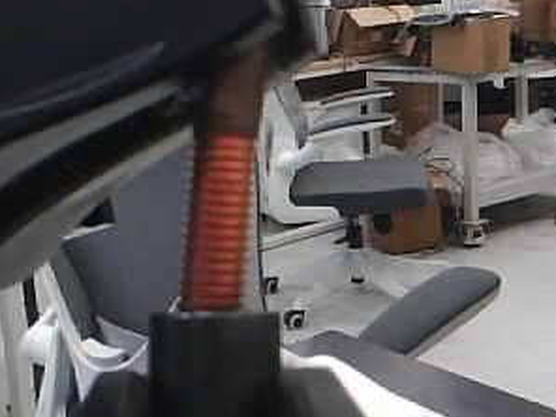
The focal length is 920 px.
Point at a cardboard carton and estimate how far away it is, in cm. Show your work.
Position in the image: (468, 47)
Opposite edges: (432, 46), (509, 46)
Size in pixels = 509 − 432 = 77 px
Physical size ≈ 26.9 cm
Depth = focal length × physical size / size in pixels = 920 × 26.9 / 77 = 321.4 cm
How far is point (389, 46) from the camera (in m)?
3.60
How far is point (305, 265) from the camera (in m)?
3.31
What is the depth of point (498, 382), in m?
2.34
